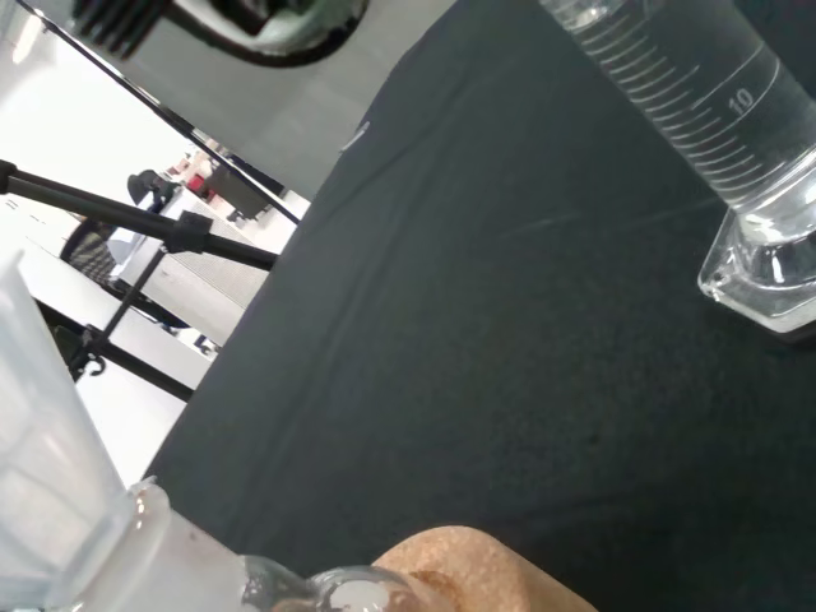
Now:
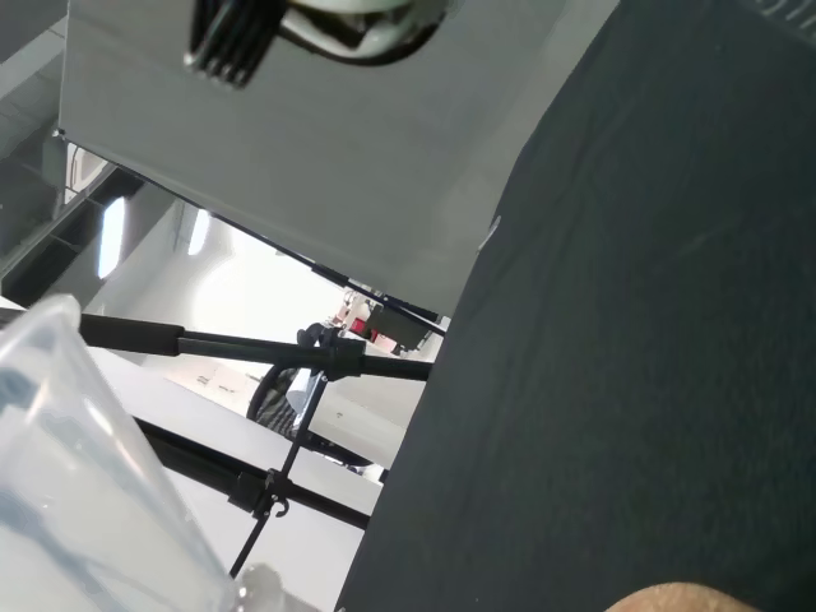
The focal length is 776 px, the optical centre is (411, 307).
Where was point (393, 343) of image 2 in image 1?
[231, 208]
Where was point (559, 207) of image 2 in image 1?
[428, 138]
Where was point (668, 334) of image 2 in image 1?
[500, 301]
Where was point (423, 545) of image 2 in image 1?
[245, 432]
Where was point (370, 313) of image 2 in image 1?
[211, 171]
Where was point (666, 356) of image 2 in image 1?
[494, 320]
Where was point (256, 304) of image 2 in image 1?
[86, 135]
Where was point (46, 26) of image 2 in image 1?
out of view
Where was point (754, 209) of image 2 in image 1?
[591, 212]
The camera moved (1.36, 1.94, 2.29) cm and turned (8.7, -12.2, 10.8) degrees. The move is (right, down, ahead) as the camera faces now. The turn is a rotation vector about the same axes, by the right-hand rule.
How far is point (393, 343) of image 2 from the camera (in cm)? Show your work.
Same point in image 1: (231, 208)
Lens distortion: small
Corrected for the turn = (231, 208) rotated by (-8.7, 12.2, -10.8) degrees = (395, 346)
Parallax in y = 346 − 343 = 3 px, too small to triangulate
Depth by eye ≈ 502.2 cm
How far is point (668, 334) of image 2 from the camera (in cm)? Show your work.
Same point in image 1: (500, 301)
Lens distortion: small
Corrected for the turn = (500, 301) rotated by (-8.7, 12.2, -10.8) degrees = (684, 388)
Parallax in y = 388 − 334 = 54 px
Pixels from centre = 388 − 307 = 81 px
Depth = (focal length × move down − pixels from centre × move ahead) ÷ parallax = (776 × 1.94 − 81 × 2.29) ÷ 54 = (1505.44 − 185.49) ÷ 54 = 1319.95 ÷ 54 = 24.4 cm
